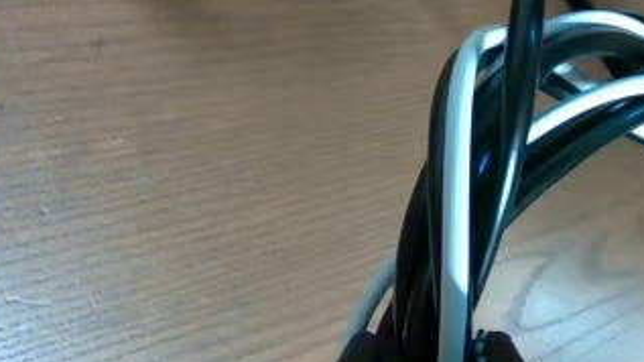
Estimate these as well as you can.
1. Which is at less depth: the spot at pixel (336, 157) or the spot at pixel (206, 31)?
the spot at pixel (206, 31)
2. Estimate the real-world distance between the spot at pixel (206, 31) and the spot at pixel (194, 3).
0.5in
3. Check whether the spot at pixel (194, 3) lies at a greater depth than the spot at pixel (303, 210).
no
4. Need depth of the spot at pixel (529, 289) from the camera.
16.9in
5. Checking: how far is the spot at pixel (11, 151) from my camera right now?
9.4in
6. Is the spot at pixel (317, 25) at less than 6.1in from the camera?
no
